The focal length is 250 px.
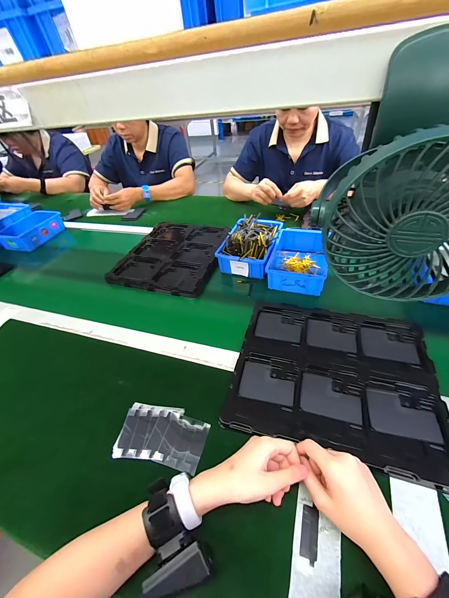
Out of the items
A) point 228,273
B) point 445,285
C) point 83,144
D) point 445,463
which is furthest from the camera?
point 83,144

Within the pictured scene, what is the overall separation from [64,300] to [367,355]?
80.1 centimetres

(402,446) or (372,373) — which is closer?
(402,446)

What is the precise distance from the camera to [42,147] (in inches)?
54.81

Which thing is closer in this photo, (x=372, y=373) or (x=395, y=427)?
(x=395, y=427)

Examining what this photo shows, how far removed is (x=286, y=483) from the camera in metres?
0.30

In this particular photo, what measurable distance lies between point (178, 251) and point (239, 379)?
1.524 ft

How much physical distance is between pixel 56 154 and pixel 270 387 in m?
1.66

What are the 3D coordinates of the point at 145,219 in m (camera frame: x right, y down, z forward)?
(-0.315, -0.321, 1.002)

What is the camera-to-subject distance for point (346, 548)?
289 millimetres

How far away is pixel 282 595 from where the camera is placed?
0.887 ft

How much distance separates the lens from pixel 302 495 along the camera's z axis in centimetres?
32.8

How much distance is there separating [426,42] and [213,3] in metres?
0.30

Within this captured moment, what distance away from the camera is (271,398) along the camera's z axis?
0.41 m

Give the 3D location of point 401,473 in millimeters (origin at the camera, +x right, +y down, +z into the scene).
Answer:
(229, 226, 324)

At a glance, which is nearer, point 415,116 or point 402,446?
point 415,116

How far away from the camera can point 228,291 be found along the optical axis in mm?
693

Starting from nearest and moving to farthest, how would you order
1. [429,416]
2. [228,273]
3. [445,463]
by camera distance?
[445,463], [429,416], [228,273]

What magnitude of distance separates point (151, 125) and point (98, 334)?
1044 mm

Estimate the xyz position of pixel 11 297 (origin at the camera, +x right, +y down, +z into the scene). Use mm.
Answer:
(-669, -4, 787)

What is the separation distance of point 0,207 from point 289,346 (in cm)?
132.1

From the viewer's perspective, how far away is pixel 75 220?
107.6 centimetres

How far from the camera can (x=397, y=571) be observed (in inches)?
9.46
